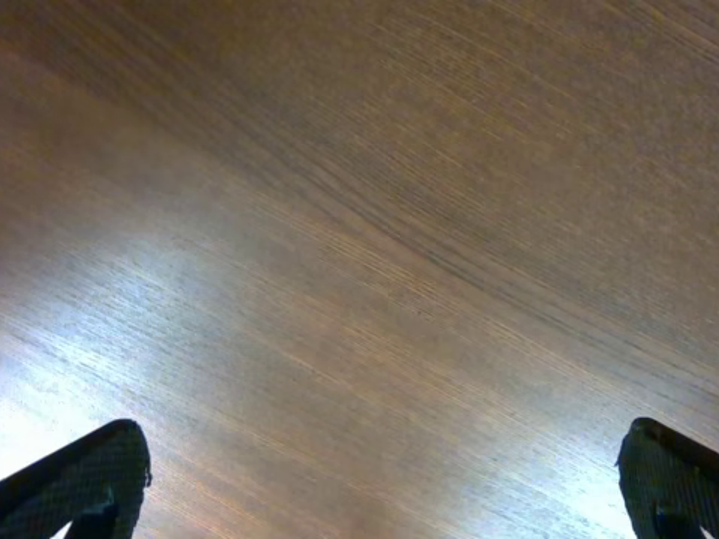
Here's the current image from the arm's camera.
pixel [202, 104] or pixel [667, 175] in front ... Pixel [667, 175].
greater camera distance (pixel [232, 101], pixel [158, 375]) ... Pixel [158, 375].
depth reading for pixel [177, 399] ... 14.6 inches.
Euclidean pixel [158, 375]–pixel [232, 101] ... 8.1 inches.
depth reading for pixel [640, 330] ... 11.2 inches.
Distance (pixel [640, 330], pixel [647, 202]) ... 3.1 inches.
